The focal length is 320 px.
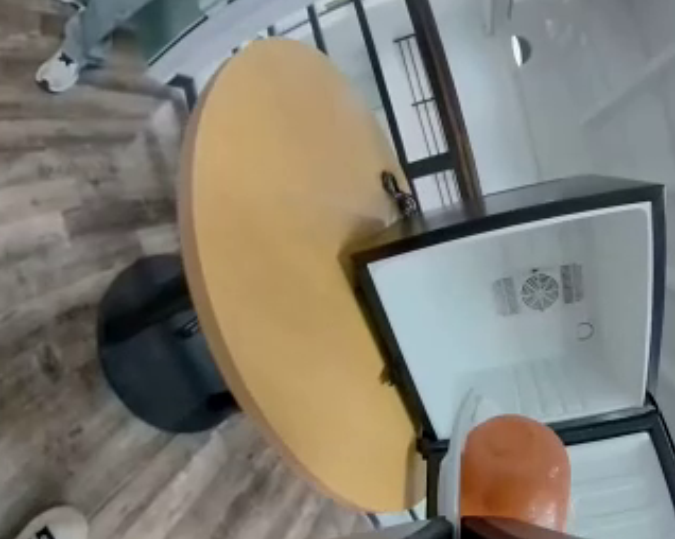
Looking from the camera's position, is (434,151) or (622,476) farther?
(434,151)

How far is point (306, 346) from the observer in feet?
1.25

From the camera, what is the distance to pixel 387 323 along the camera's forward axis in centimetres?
50.0

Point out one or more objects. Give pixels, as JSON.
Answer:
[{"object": "sausage", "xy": [512, 470]}]

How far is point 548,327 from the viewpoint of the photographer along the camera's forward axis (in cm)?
58.9

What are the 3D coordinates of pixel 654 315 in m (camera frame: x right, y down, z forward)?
(0.461, 0.039, 0.321)

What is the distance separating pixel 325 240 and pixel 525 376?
502 mm

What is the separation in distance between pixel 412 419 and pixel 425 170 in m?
0.85

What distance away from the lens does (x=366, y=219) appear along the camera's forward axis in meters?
0.66

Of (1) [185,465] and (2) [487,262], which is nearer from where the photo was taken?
(2) [487,262]

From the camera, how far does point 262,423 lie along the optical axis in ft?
0.97

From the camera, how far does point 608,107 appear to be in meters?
2.62

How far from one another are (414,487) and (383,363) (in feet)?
0.80

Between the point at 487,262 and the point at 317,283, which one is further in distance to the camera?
the point at 487,262

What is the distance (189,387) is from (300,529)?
722 mm

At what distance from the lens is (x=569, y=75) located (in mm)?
2725

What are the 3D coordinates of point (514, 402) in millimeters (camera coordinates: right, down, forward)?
(345, 258, 529)

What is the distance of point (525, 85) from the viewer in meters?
2.98
